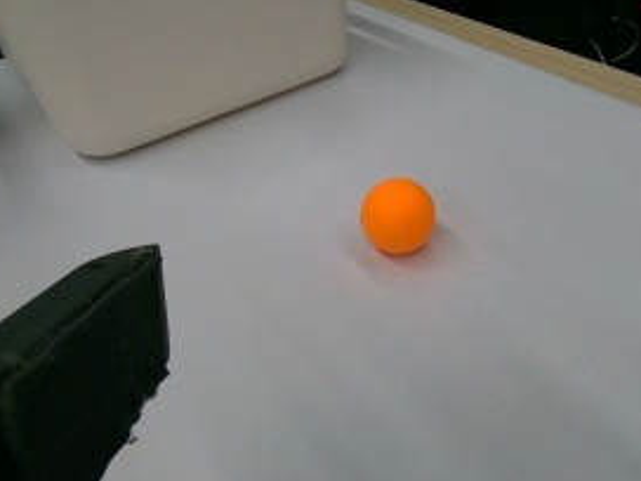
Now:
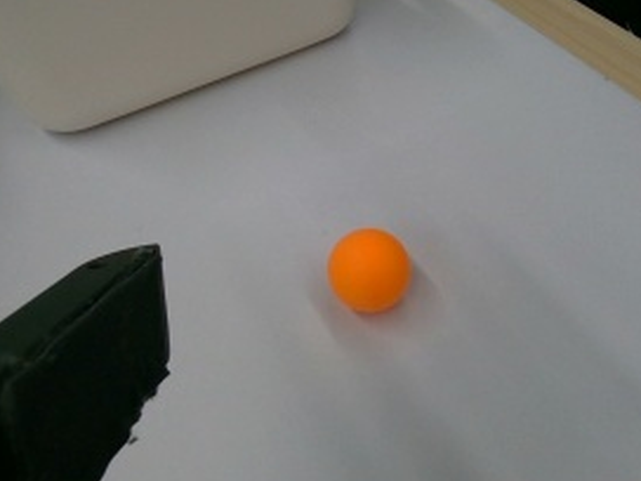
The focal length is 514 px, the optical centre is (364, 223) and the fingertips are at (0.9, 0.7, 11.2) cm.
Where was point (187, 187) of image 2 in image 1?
[214, 188]
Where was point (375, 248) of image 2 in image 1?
[404, 190]
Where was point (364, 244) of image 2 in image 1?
[395, 190]
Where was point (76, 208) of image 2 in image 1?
[115, 212]
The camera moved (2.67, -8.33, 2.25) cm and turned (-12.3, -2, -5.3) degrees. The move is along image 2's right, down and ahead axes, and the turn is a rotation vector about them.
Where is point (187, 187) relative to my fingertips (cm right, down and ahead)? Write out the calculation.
In image 1: (214, 188)
Lens distortion: small
With the camera's turn undone = (214, 188) rotated by (12.3, 2, 5.3) degrees = (237, 61)
Parallax in y = 61 - 187 = -126 px
Pixels from centre = 61 - 223 = -162 px
Depth = (focal length × move down - pixels from centre × move ahead) / parallax = (514 × (-8.33) - (-162) × 2.25) / (-126) = (-4281.62 - (-364.5)) / (-126) = -3917.12 / (-126) = 31.1 cm
Right of the camera = (x - centre x) × depth / focal length = (187 - 364) × 31.1 / 514 = -10.7 cm
Down from the camera = (y - centre y) × depth / focal length = (187 - 223) × 31.1 / 514 = -2.2 cm
Offset = (right, down, depth) - fingertips = (-10.7, -2.2, 31.1) - (0.9, 0.7, 11.2) = (-11.6, -2.9, 19.9) cm
Between the fingers? no
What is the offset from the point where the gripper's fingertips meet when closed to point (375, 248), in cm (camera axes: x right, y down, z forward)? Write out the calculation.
In image 1: (404, 190)
Lens distortion: small
With the camera's turn undone = (404, 190) rotated by (12.3, 2, 5.3) degrees = (432, 81)
Parallax in y = 81 - 248 = -167 px
Pixels from centre = 81 - 223 = -142 px
Depth = (focal length × move down - pixels from centre × move ahead) / parallax = (514 × (-8.33) - (-142) × 2.25) / (-167) = (-4281.62 - (-319.5)) / (-167) = -3962.12 / (-167) = 23.7 cm
Right of the camera = (x - centre x) × depth / focal length = (375 - 364) × 23.7 / 514 = 0.5 cm
Down from the camera = (y - centre y) × depth / focal length = (248 - 223) × 23.7 / 514 = 1.2 cm
Offset = (right, down, depth) - fingertips = (0.5, 1.2, 23.7) - (0.9, 0.7, 11.2) = (-0.4, 0.5, 12.5) cm
Between the fingers? no
